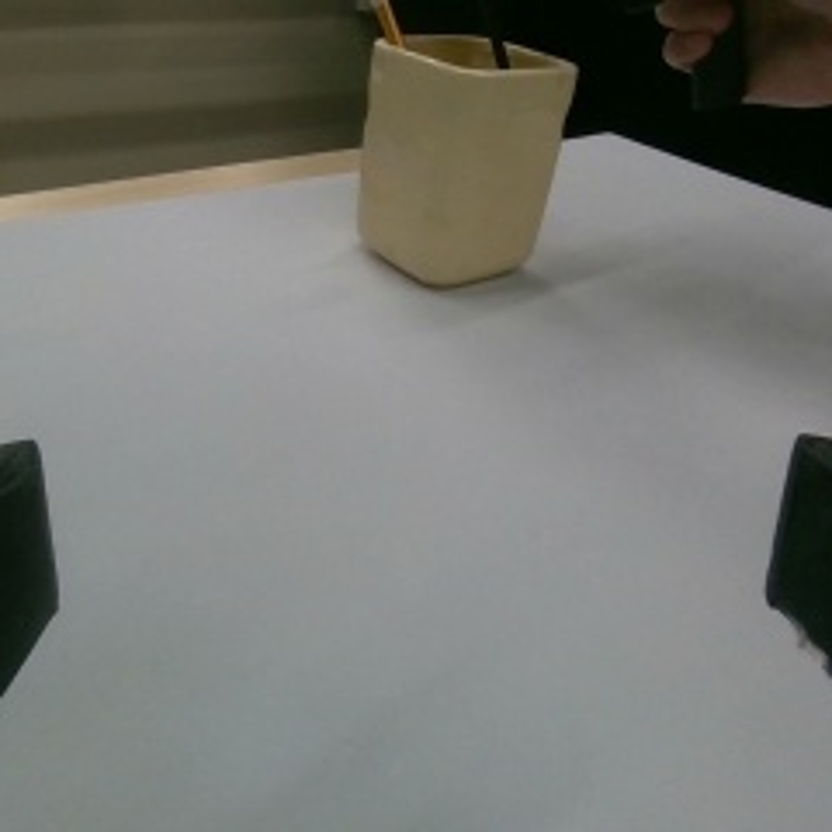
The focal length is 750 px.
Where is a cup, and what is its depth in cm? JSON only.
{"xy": [466, 119], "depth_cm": 34.4}
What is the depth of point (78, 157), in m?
1.516
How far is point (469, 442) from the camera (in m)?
0.292
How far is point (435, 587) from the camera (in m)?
0.230
